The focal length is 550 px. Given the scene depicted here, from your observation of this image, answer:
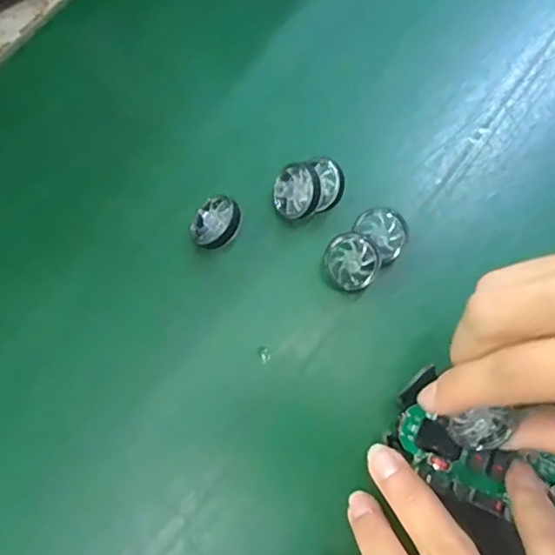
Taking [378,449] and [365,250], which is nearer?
[378,449]

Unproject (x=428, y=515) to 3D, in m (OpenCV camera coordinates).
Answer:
(0.055, 0.087, 0.201)

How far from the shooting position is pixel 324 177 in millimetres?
263

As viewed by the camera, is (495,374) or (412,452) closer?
(495,374)

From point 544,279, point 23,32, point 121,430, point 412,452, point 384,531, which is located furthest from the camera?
point 121,430

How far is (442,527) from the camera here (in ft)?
0.643

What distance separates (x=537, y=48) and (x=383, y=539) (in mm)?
271

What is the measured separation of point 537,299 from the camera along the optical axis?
171mm

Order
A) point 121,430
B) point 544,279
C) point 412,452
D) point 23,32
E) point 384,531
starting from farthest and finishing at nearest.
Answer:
point 121,430 > point 23,32 > point 412,452 > point 384,531 > point 544,279

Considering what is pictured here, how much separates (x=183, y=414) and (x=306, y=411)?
0.121m

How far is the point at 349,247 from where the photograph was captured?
25.6 cm

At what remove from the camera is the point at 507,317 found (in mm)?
177

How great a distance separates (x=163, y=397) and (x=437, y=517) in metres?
0.368

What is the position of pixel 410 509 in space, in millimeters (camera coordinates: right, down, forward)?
(50, 87, 207)

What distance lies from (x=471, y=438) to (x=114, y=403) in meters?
0.384

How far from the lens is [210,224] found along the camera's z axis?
25.6 centimetres

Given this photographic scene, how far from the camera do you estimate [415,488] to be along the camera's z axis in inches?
8.32

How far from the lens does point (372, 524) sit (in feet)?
0.702

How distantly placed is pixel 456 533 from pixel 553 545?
0.118ft

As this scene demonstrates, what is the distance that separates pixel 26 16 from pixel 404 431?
292mm

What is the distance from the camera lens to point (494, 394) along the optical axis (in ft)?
0.593

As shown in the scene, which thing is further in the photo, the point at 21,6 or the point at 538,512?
the point at 21,6

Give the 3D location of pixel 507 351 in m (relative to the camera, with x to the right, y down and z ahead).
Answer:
(0.076, 0.024, 0.180)
